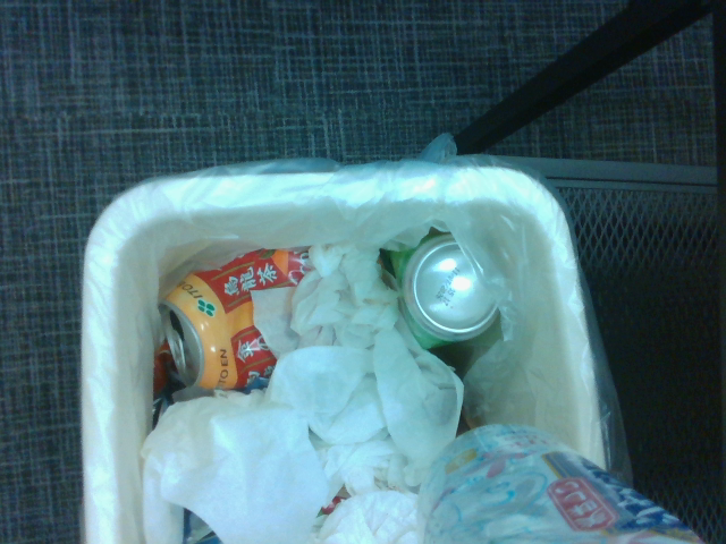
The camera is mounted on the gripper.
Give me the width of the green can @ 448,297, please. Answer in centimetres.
That'd be about 4.8 cm.
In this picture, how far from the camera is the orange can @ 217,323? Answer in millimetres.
426 mm from the camera.
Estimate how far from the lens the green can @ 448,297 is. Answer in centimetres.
Looks like 39.6 cm.
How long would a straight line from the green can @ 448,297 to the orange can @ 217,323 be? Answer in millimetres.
It's about 144 mm.
